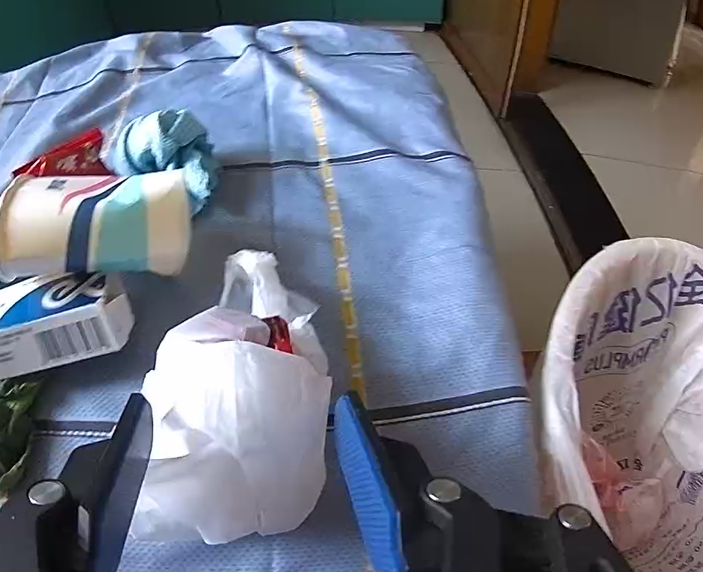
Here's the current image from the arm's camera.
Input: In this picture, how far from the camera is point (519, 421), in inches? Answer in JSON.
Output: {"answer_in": 7.3}
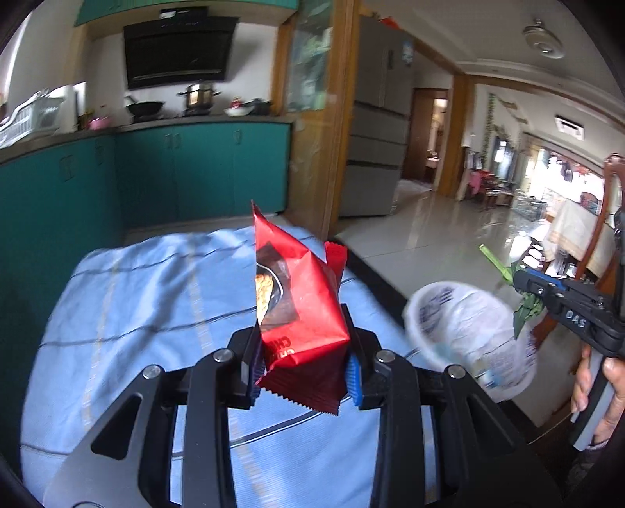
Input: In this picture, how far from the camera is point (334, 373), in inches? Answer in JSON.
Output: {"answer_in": 3.3}
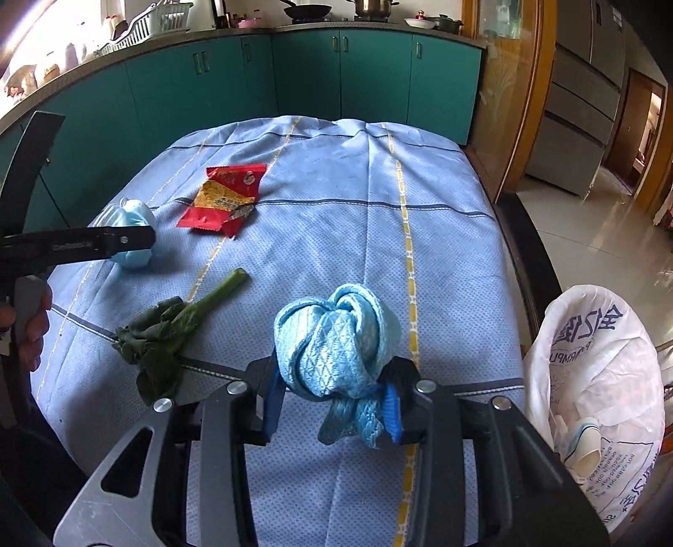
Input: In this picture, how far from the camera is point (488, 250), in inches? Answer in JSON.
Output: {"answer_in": 7.4}
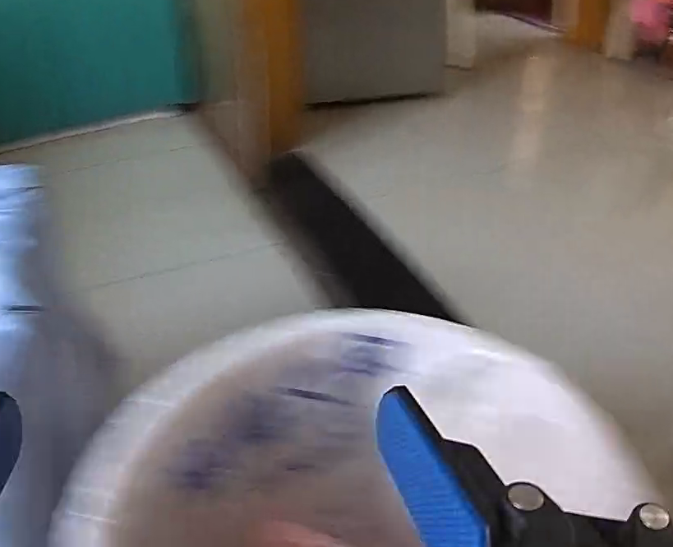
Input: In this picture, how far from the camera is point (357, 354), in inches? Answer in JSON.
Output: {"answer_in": 11.9}
